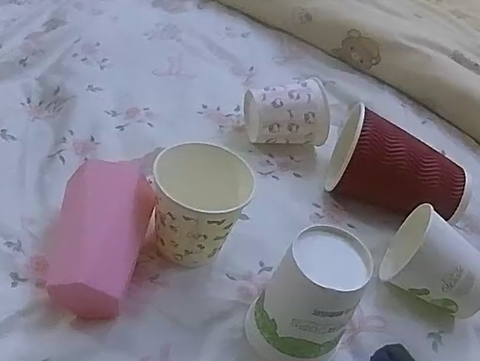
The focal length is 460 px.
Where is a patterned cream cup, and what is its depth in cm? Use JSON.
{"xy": [200, 202], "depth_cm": 29.8}
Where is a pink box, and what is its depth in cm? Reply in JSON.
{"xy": [99, 238], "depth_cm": 28.6}
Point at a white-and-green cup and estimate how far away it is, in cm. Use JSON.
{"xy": [440, 271], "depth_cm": 29.6}
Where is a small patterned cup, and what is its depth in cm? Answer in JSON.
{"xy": [286, 113], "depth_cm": 41.6}
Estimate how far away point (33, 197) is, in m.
0.368
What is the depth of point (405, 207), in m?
0.371
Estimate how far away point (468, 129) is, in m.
0.472
